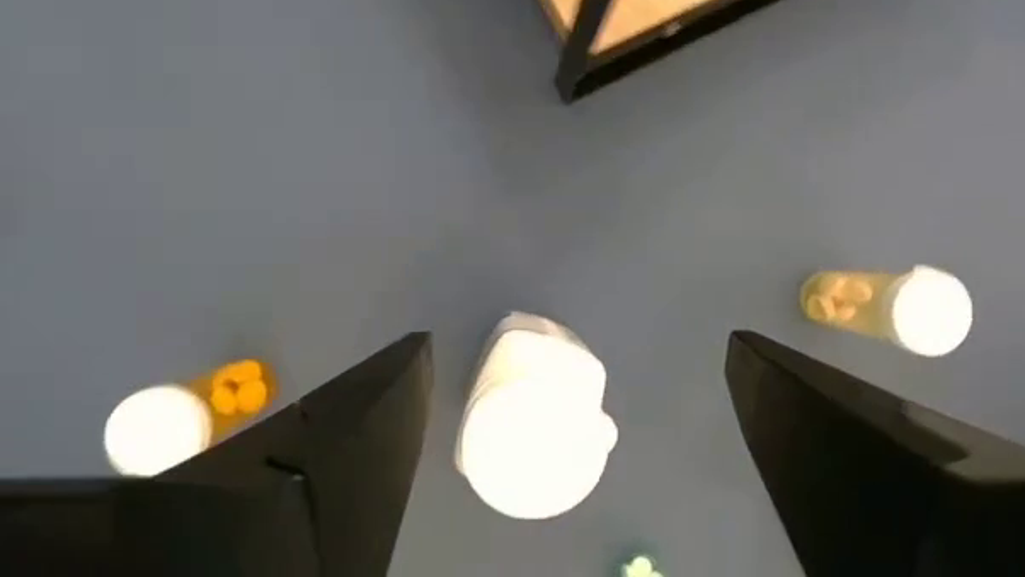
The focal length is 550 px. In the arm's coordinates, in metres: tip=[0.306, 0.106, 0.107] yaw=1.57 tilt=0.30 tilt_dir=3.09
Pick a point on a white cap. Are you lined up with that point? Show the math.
White cap: at (157, 434)
Going straight down, the gripper lands at: (554, 302)
Offset right in the picture ≈ -0.119 m
Offset up in the picture ≈ -0.032 m
Picture right, in the arm's axes = (cos(yaw), sin(yaw)) = (cos(1.57), sin(1.57)) = (0.001, 1.000)
Picture up, in the arm's axes = (-sin(yaw), cos(yaw)) = (-1.000, 0.001)
Move = offset right × picture right + offset up × picture up = -0.119 × (0.001, 1.000) + (-0.032) × (-1.000, 0.001) = (0.032, -0.119) m
New position = tip + move = (0.306, 0.106) + (0.032, -0.119) = (0.338, -0.013) m
Distance to move = √(0.032² + (-0.119)²) = 0.123 m
Lined up (within 0.02 m)? 0.123 ≥ 0.02, so no
